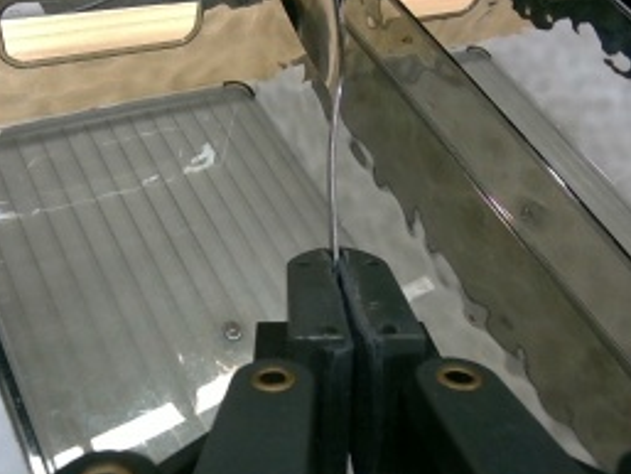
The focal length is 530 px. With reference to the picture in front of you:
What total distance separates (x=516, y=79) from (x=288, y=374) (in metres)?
0.352

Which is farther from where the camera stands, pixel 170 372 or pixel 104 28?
pixel 104 28

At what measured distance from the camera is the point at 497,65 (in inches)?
14.94

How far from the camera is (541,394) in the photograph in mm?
187

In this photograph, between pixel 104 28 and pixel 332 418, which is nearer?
pixel 332 418

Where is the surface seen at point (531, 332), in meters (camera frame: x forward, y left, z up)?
(0.183, -0.073, -0.033)

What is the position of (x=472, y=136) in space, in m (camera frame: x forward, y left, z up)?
(0.221, -0.063, 0.041)

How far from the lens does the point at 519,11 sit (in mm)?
351

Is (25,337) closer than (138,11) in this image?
Yes

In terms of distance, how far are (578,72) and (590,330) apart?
22.7 centimetres

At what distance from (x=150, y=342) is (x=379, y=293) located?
0.127m

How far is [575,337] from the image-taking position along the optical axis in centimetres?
17.0

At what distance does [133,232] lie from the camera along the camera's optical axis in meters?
0.217

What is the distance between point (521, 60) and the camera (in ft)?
1.192

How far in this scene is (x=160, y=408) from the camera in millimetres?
182

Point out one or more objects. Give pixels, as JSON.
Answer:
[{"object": "thin steel utensil", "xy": [335, 202]}]

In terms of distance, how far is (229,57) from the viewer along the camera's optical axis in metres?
0.265

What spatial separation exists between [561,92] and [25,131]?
31.0cm
